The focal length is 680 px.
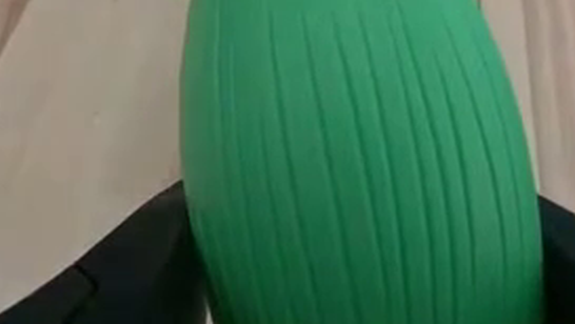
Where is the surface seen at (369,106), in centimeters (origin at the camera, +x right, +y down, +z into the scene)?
(0.9, -0.6, 7.5)

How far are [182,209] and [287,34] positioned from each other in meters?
0.029

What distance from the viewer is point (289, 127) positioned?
0.076 meters

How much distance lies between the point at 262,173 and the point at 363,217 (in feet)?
0.040

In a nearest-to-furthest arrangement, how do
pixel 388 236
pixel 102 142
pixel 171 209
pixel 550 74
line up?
pixel 388 236, pixel 171 209, pixel 102 142, pixel 550 74

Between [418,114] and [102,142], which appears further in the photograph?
[102,142]

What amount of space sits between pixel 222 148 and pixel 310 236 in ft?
0.048

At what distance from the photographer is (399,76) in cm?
7.6

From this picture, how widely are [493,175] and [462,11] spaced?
2.1cm

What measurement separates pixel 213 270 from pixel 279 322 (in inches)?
0.42

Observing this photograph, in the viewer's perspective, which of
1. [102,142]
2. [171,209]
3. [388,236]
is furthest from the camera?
[102,142]

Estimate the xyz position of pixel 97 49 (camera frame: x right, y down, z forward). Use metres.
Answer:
(-0.070, -0.042, 0.251)

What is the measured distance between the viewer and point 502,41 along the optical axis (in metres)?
0.298

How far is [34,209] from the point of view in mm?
217

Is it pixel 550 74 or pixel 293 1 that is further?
pixel 550 74

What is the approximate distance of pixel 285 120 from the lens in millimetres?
76

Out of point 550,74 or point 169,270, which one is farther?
point 550,74

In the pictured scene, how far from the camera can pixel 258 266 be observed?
0.253 ft

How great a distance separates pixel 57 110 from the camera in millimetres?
236

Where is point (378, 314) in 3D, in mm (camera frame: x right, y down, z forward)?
(10, 16, 74)

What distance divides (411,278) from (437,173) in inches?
0.45

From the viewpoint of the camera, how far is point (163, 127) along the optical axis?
9.48 inches

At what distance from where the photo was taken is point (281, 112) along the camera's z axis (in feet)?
0.250
